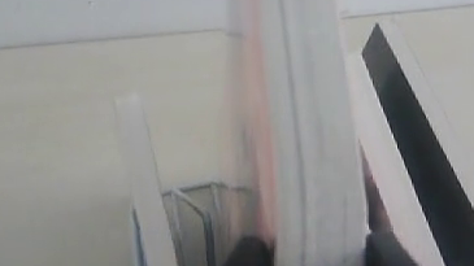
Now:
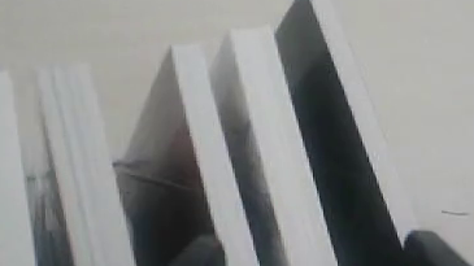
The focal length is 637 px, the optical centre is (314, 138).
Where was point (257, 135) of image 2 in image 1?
[366, 134]
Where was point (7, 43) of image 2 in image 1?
[153, 89]
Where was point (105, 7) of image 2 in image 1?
[227, 58]
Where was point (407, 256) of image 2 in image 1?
on the gripper
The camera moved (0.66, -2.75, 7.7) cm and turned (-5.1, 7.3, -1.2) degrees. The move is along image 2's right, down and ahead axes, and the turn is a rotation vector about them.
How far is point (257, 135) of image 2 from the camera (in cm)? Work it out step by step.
Match in image 1: (366, 134)
Lens distortion: small
Corrected for the turn = (366, 134) rotated by (5.1, -7.3, 1.2) degrees = (285, 77)
Shift in y = 77 - 135 = -58 px
Pixels from centre = 77 - 138 = -61 px
Depth = (focal length * move down - pixels from centre * move ahead) / shift = (637 * (-2.75) - (-61) * 7.7) / (-58) = (-1751.75 - (-469.7)) / (-58) = -1282.05 / (-58) = 22.1 cm
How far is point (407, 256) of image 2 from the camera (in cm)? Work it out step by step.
Match in image 1: it moves with the camera, so can't triangulate
Depth by eye ~ 11.3 cm
